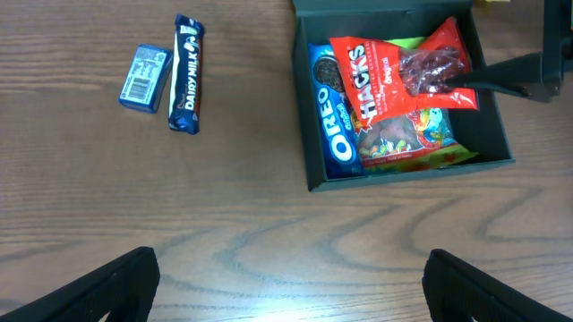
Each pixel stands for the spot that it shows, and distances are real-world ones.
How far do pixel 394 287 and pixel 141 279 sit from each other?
1.034 ft

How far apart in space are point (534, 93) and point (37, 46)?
53.0cm

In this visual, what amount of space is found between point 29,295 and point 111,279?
34.2 centimetres

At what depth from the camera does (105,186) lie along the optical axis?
0.332 meters

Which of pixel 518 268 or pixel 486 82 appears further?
pixel 518 268

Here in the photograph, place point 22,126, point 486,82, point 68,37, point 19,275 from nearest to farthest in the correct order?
point 486,82
point 19,275
point 22,126
point 68,37

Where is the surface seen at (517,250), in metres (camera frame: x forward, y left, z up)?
(0.352, -0.280, -0.109)

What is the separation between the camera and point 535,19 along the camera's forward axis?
0.424 meters

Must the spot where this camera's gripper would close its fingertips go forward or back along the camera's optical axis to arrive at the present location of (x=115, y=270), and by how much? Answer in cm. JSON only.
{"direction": "back", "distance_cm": 2.0}

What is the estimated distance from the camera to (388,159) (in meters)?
0.335

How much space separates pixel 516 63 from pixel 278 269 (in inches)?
11.37

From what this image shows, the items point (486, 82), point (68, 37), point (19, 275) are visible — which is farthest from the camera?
point (68, 37)

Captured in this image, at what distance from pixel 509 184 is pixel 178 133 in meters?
0.421

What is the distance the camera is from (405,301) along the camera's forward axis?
0.330 meters

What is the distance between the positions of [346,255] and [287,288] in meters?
0.077

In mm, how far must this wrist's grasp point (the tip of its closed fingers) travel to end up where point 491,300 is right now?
56

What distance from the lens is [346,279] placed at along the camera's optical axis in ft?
1.084

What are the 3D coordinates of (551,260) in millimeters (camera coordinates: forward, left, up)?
(352, -322, -121)

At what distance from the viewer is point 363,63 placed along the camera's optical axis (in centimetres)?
32.6

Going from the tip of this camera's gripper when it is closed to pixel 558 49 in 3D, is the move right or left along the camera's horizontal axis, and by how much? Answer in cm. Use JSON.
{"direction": "right", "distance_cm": 18.3}

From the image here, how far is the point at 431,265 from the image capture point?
0.091 metres

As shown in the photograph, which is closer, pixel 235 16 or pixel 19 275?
pixel 19 275

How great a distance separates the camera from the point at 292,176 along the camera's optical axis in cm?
35.0

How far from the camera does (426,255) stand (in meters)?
0.342

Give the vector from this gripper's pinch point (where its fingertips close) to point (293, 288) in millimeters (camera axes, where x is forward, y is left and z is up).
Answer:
(229, -6, -108)

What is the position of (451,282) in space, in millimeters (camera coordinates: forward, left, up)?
(79, -45, -33)
